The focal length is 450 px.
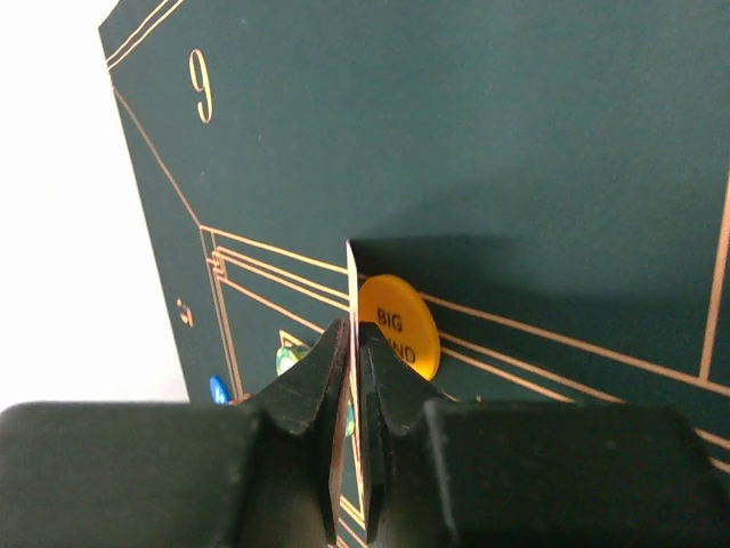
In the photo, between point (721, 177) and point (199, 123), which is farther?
point (199, 123)

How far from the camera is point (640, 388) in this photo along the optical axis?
0.368ft

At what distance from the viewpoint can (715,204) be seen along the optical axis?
0.09 metres

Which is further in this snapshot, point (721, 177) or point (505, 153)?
point (505, 153)

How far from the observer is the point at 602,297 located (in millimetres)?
114

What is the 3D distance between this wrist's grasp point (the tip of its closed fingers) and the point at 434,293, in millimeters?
34

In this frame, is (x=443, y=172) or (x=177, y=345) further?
(x=177, y=345)

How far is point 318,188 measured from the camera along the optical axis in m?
0.21

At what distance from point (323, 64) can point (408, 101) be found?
5.2 centimetres

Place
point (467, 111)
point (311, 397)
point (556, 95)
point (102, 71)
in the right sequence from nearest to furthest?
point (311, 397)
point (556, 95)
point (467, 111)
point (102, 71)

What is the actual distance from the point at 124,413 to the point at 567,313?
11.6 cm

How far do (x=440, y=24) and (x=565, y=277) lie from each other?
3.21 inches

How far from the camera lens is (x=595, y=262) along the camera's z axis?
113 millimetres

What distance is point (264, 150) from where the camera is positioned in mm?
241

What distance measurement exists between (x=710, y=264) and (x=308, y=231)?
0.17 meters

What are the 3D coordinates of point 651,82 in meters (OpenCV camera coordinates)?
(0.061, -0.040, 0.093)

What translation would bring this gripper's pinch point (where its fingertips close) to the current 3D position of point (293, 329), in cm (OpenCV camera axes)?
(-3.9, 1.6, 12.2)

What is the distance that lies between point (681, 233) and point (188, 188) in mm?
347

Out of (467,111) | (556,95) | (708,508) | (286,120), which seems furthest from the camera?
(286,120)

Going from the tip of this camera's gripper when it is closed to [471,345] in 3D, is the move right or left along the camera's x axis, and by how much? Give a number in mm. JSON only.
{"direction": "right", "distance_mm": 41}

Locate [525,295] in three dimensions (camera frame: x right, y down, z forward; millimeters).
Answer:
(48, 7, 133)

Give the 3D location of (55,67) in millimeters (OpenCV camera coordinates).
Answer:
(-344, -229, 497)

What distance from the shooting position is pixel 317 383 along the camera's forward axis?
0.318ft

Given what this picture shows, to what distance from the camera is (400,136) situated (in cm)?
15.7

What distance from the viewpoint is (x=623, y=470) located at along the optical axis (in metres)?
0.03

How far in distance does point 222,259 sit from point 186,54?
0.14 m

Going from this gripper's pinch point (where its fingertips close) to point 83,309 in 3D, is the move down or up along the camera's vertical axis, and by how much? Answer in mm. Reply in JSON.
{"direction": "down", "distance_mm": 28}
